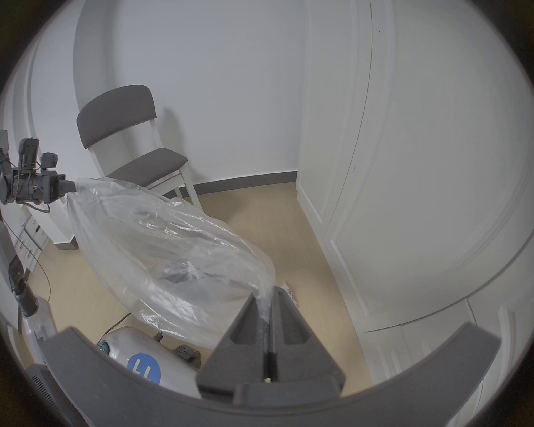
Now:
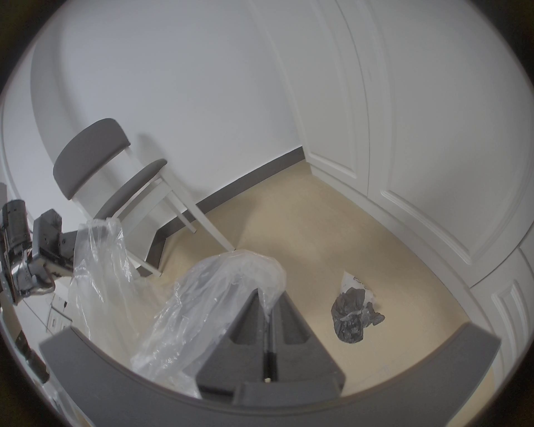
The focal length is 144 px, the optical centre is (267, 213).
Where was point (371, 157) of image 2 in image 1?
[334, 216]
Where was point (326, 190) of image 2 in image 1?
[300, 217]
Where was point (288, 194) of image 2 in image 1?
[271, 208]
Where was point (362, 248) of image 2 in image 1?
[304, 272]
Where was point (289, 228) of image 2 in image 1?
[260, 237]
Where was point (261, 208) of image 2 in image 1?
[245, 210]
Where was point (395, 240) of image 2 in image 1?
[331, 276]
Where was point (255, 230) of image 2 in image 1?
[234, 228]
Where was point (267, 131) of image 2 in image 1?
[276, 149]
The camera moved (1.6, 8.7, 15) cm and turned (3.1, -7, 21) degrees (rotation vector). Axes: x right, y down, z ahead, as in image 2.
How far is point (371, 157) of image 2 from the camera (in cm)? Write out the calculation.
Same point in image 1: (334, 216)
Lens distortion: too large to triangulate
Depth ≈ 31.4 cm
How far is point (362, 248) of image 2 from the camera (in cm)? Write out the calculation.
Same point in image 1: (304, 272)
Lens distortion: too large to triangulate
Depth ≈ 39.6 cm
